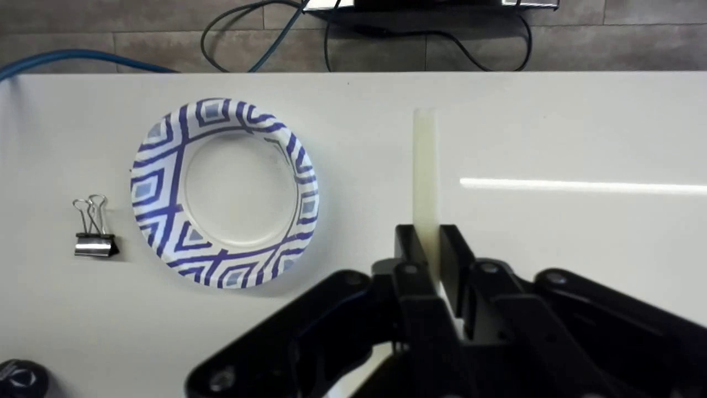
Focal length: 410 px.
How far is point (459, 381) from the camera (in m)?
0.074
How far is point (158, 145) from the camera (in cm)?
31.7
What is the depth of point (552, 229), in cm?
32.9
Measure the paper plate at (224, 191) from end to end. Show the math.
Actual span ~ 14.7 cm
Opposite edges: (179, 108), (270, 279)
Apparent span = sqrt((270 - 179)**2 + (279 - 108)**2) = 194 px
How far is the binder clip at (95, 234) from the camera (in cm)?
36.4
